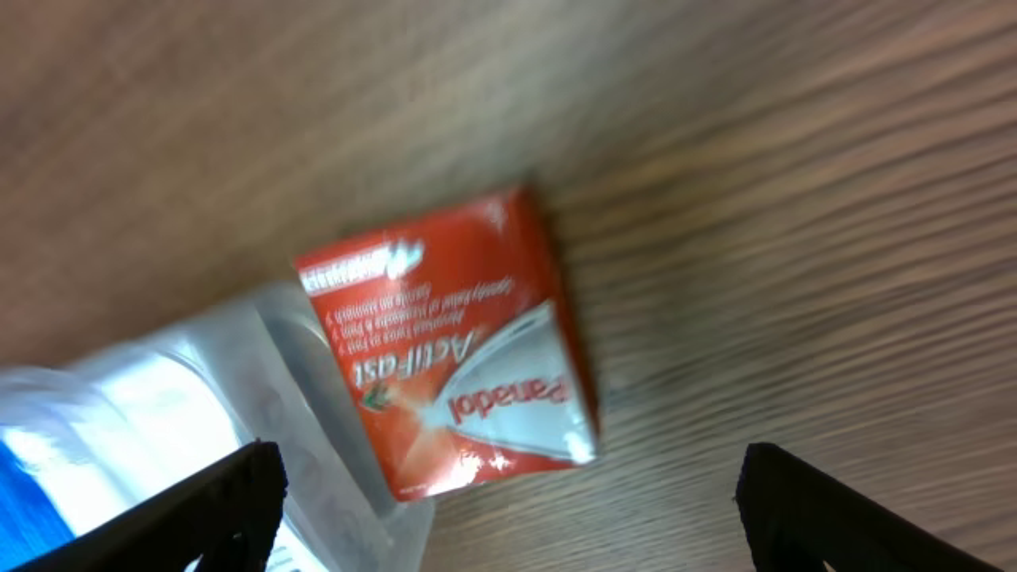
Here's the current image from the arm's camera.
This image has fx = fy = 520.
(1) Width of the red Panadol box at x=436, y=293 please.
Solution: I'd put it at 6.7 cm.
